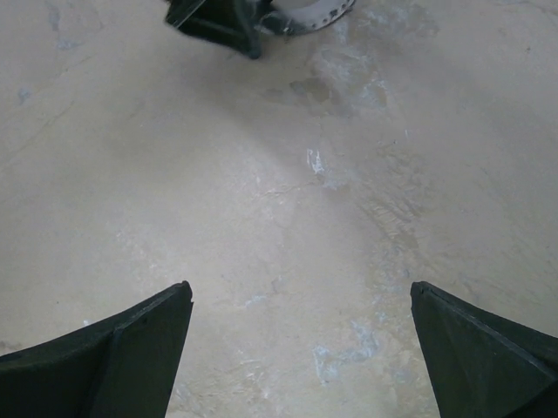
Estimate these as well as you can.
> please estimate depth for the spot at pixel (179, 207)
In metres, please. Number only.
0.362
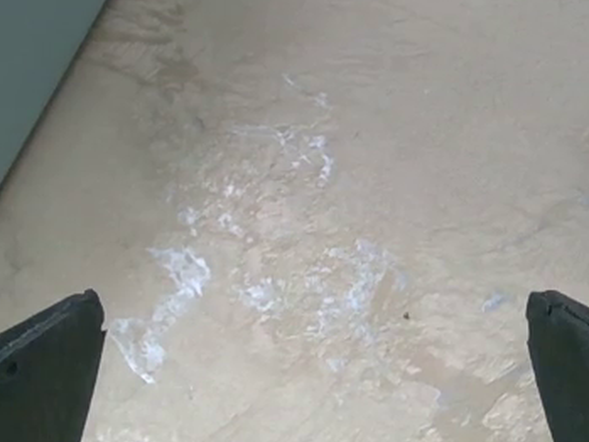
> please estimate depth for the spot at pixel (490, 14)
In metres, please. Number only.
0.294
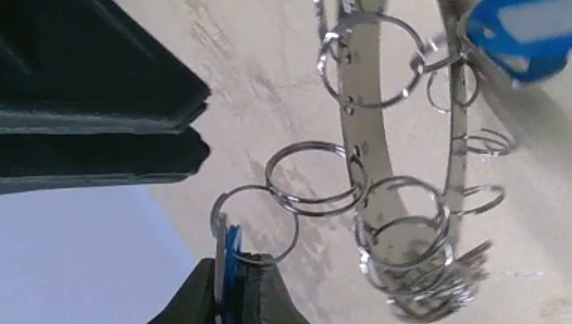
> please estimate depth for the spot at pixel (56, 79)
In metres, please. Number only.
0.135
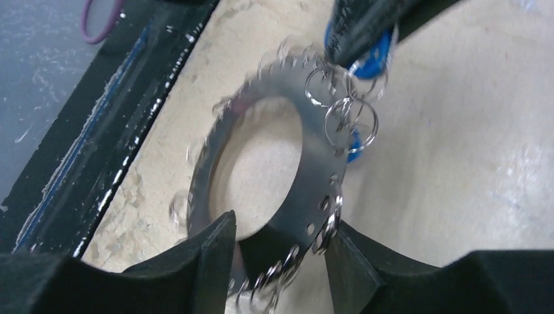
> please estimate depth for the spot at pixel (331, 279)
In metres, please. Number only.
0.116
